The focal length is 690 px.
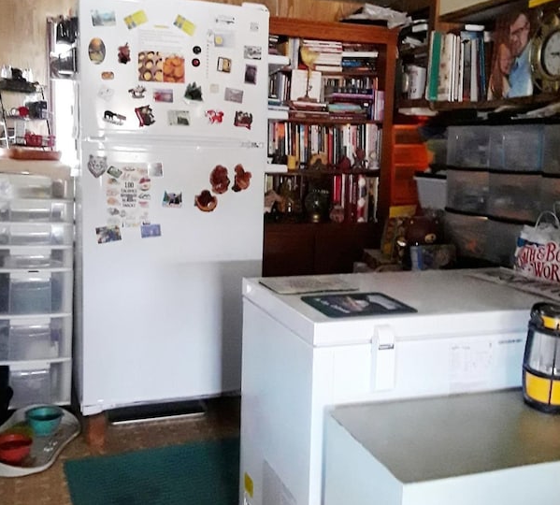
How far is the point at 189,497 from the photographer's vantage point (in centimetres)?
223

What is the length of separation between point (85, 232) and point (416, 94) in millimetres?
1720

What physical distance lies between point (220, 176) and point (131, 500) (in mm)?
1197

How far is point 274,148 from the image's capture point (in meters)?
3.38

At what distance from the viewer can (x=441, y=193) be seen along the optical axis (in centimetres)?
307

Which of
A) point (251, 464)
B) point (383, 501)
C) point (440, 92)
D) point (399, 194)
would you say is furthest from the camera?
point (399, 194)

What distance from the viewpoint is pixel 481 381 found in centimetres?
149

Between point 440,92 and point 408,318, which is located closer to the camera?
point 408,318

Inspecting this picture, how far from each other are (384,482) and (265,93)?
1.84 meters

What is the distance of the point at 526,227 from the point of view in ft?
6.85

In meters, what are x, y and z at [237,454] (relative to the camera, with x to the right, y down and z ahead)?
(-0.15, 0.74, 2.51)

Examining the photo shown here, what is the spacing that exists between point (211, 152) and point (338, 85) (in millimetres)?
1129

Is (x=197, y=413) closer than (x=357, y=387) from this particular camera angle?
No

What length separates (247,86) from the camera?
2.62 meters

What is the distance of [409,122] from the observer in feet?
11.7

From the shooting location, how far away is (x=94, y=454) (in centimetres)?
251

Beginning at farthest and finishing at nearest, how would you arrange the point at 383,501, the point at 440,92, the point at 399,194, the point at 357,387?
1. the point at 399,194
2. the point at 440,92
3. the point at 357,387
4. the point at 383,501

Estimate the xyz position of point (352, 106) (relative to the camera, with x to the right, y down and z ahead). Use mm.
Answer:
(369, -741, 3472)

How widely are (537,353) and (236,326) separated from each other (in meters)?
1.53

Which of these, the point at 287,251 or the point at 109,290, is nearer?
the point at 109,290

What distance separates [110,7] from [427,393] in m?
1.75

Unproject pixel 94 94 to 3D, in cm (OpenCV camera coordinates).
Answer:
(-66, -56, 243)

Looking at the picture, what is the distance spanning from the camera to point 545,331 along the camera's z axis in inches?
53.4
